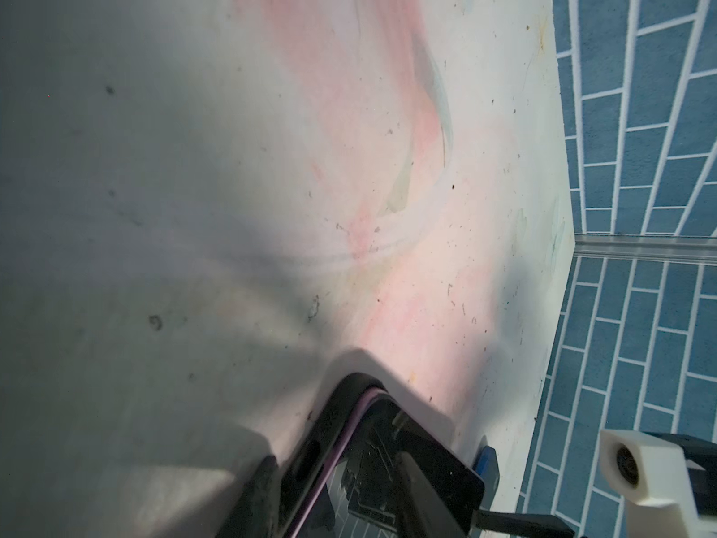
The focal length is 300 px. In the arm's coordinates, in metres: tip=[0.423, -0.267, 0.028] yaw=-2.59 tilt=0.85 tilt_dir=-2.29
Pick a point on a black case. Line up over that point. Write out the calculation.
Black case: pixel (326, 433)
Spot straight below the gripper: (316, 457)
Error right in the picture ~ 0.008 m
Error up in the picture ~ 0.003 m
Picture right, in the arm's axes = (cos(yaw), sin(yaw)) = (cos(-2.59), sin(-2.59)) = (-0.852, -0.524)
Picture up, in the arm's axes = (-sin(yaw), cos(yaw)) = (0.524, -0.852)
Move = error right * picture right + error up * picture up = 0.008 * (-0.852, -0.524) + 0.003 * (0.524, -0.852) = (-0.005, -0.007) m
Goal = tip + move = (0.423, -0.267) + (-0.005, -0.007) = (0.418, -0.274) m
Distance to move = sqrt((-0.005)**2 + (-0.007)**2) = 0.009 m
Already lined up (within 0.02 m)? 0.009 < 0.02, so yes
